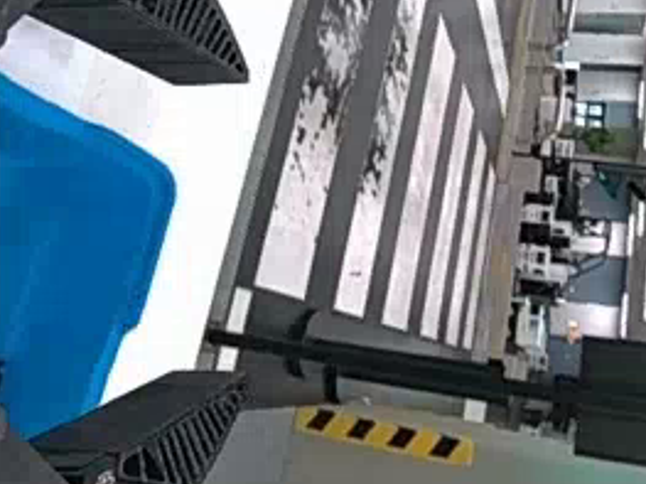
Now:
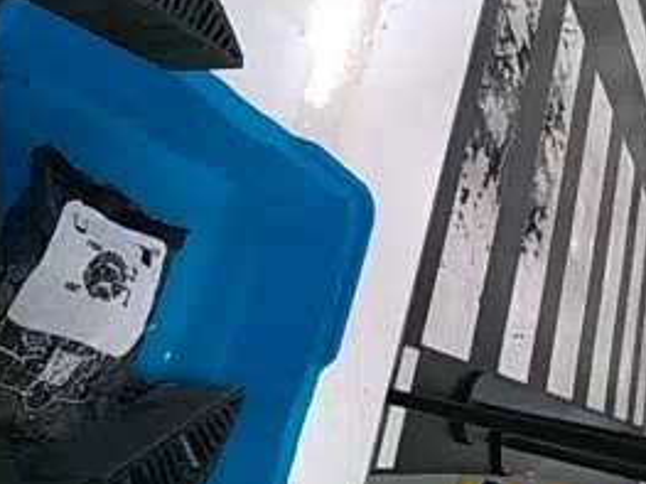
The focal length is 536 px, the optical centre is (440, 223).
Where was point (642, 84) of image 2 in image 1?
[484, 30]
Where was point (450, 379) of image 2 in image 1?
[285, 318]
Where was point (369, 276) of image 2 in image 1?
[180, 240]
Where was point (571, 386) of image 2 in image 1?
[405, 318]
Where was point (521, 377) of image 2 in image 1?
[358, 312]
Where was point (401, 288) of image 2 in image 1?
[215, 249]
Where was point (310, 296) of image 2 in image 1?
[111, 270]
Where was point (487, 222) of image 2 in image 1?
[324, 164]
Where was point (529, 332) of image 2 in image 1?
[366, 269]
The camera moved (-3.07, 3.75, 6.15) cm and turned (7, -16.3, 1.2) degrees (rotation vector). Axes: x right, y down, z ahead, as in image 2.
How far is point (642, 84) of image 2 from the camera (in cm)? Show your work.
In image 1: (484, 30)
Lens distortion: small
Corrected for the turn = (484, 30) rotated by (-7, 16.3, -1.2) degrees = (637, 89)
Disparity in x = 637 - 642 = -5 px, too small to triangulate
Estimated depth ≈ 514.7 cm
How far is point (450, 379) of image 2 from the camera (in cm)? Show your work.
In image 1: (285, 318)
Lens distortion: small
Corrected for the turn = (285, 318) rotated by (-7, 16.3, -1.2) degrees = (442, 384)
Disparity in x = 442 - 450 = -8 px, too small to triangulate
Estimated depth ≈ 217.1 cm
